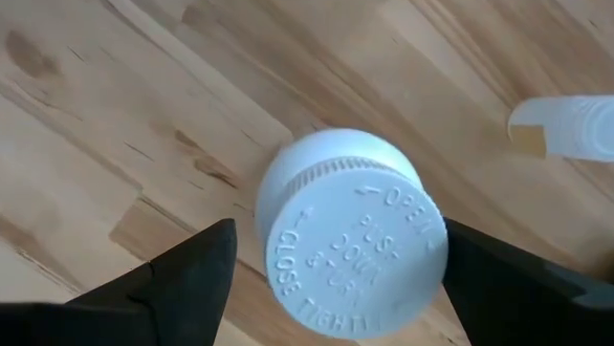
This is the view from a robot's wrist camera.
1. Does the point at [237, 228] lie farther from the camera than the white cap seen at [351, 231]?
(A) Yes
(B) No
A
2. what is distance of the point at [247, 239] to the camera
(A) 41.0 centimetres
(B) 22.5 centimetres
B
3. How far is the point at [346, 44] from where the picture was taken?
(A) 10.1 centimetres
(B) 20.3 centimetres
B
4. What's the camera's distance to the point at [586, 64]?
(A) 9.4 centimetres
(B) 6.3 centimetres
(C) 20.9 centimetres
(D) 14.1 centimetres
C
5. Give the depth of the point at [87, 125] relative to the camera.
(A) 20.8 centimetres
(B) 35.7 centimetres
(C) 12.2 centimetres
A
6. what depth is the point at [9, 244] at
(A) 22.1 centimetres
(B) 11.1 centimetres
(C) 44.2 centimetres
A
7. Depth of the point at [498, 20] from the viewer?
(A) 14.3 centimetres
(B) 20.3 centimetres
B
